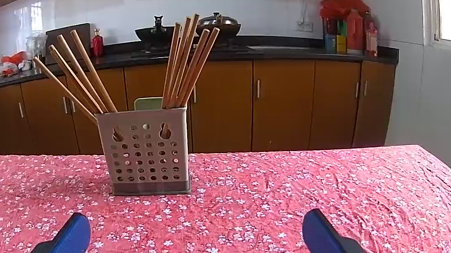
1. Counting pixel columns from the left edge, does the perforated grey-green holder at (145, 144) come after the middle column?
no
2. Would the horizontal pixel coordinate of the centre be larger than that of the perforated grey-green holder at (145, 144)?
yes
